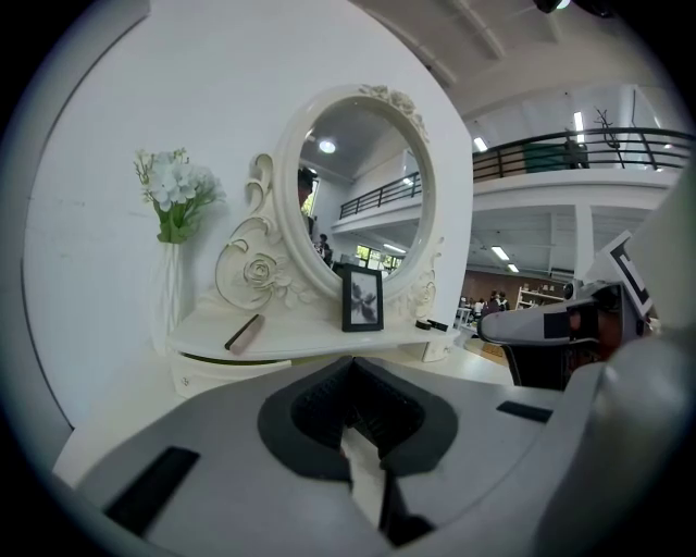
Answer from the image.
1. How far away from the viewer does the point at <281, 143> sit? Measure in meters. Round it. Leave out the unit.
0.26
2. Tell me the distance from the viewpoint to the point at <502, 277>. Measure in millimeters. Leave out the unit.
3833
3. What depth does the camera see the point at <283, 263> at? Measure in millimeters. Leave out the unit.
318
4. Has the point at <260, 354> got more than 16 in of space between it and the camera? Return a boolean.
False
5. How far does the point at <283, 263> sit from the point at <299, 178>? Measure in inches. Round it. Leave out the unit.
7
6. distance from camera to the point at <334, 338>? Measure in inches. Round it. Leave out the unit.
12
